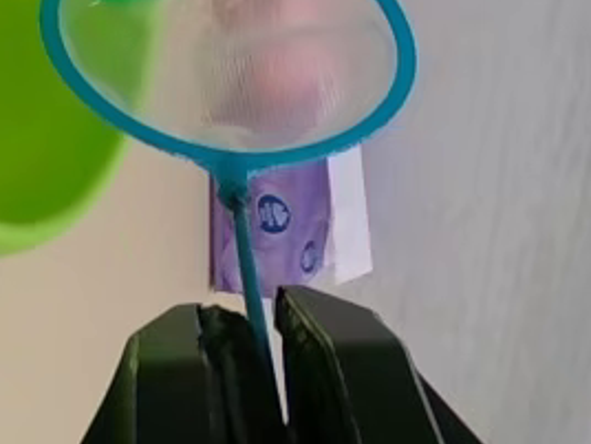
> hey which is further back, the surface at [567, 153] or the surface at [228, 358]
It's the surface at [567, 153].
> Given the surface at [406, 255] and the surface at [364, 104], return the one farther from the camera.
The surface at [406, 255] is the more distant one.
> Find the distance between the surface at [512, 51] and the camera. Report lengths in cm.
57.9 cm or so.
